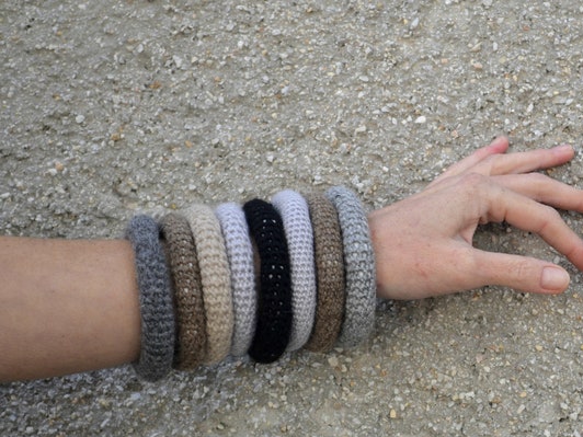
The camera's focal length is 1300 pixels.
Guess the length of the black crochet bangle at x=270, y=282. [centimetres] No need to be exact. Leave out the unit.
9
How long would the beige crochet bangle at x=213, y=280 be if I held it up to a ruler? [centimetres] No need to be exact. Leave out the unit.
9
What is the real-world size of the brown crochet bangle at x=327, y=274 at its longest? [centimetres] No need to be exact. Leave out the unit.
9
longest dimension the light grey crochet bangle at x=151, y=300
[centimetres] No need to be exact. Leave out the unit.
9
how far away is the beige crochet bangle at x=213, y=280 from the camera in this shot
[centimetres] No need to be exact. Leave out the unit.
72
